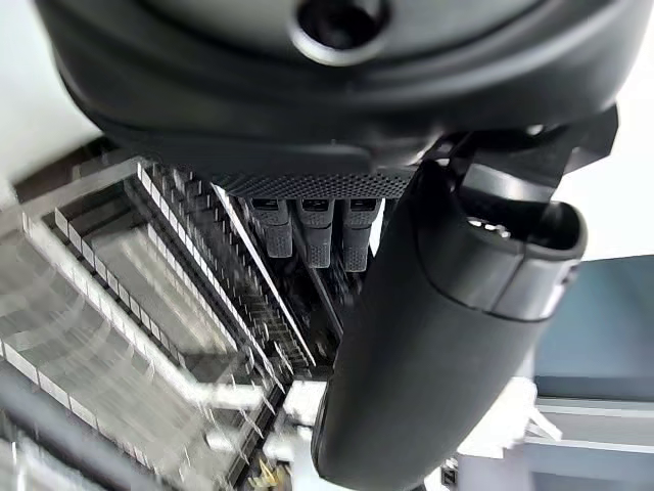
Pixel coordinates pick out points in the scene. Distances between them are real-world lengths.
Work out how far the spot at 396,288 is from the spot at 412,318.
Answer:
Straight line: 0.7 cm.
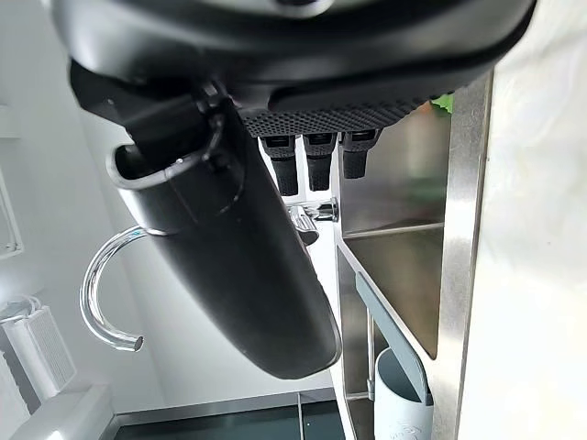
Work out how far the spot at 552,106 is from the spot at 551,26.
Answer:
Straight line: 3.0 cm.
